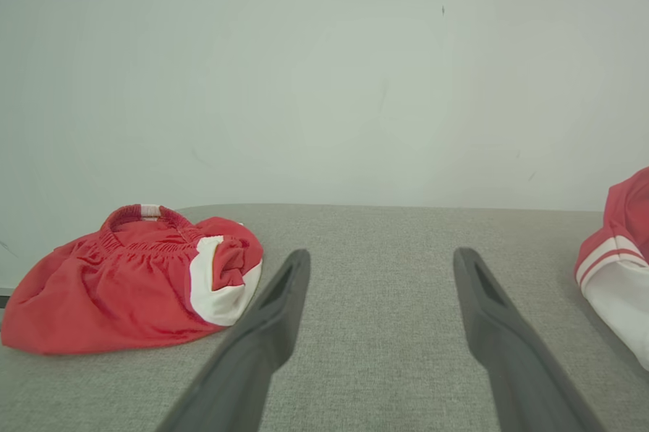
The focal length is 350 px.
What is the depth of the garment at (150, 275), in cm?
28.4
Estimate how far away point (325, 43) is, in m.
0.516
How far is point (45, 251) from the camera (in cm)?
67.7
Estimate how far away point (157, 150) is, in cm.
58.5
